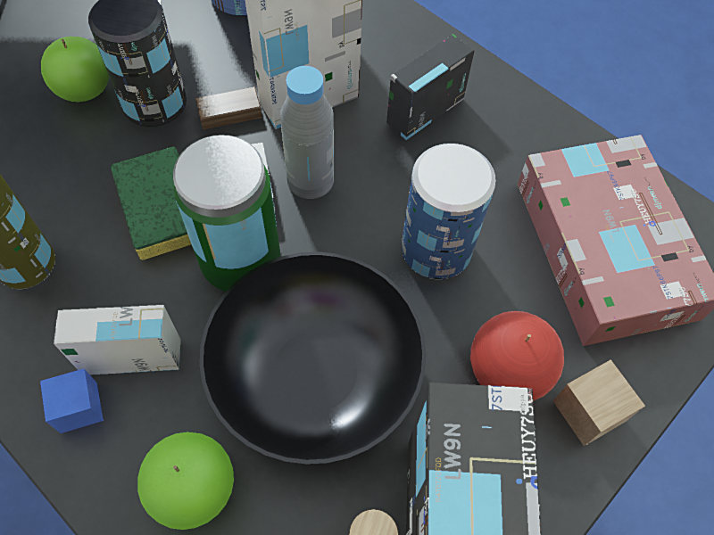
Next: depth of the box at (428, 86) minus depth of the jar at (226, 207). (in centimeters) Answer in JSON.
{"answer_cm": 15.8}
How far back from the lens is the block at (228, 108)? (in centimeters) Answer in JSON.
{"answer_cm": 72.7}
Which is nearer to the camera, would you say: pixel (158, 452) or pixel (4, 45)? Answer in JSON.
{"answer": "pixel (158, 452)"}
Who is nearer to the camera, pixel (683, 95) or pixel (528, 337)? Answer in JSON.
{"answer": "pixel (528, 337)"}
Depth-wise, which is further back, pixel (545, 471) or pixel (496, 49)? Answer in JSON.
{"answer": "pixel (496, 49)"}
